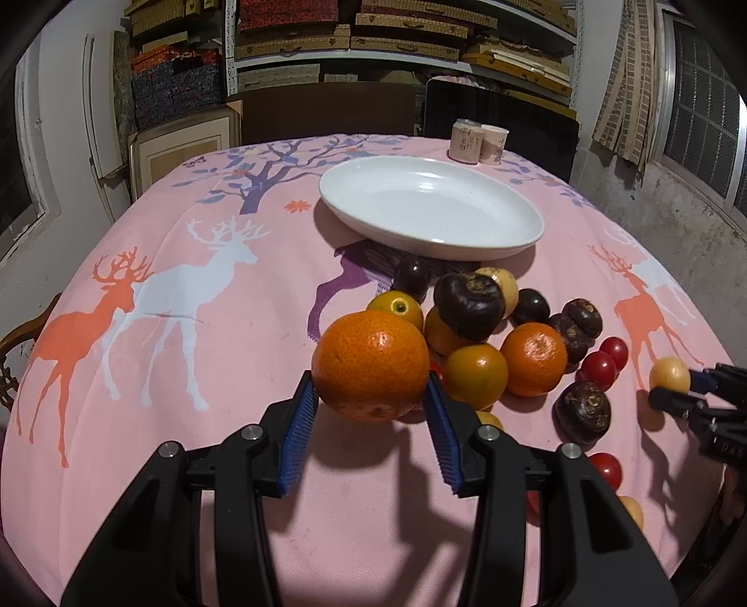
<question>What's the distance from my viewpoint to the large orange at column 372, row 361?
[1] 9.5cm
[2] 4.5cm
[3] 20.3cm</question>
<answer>1</answer>
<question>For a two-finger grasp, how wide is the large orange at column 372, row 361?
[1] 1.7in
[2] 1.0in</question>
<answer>1</answer>
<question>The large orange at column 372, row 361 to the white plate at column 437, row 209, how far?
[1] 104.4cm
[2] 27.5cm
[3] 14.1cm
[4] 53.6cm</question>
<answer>2</answer>
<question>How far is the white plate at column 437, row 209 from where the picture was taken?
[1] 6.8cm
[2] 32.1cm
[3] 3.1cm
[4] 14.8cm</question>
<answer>2</answer>
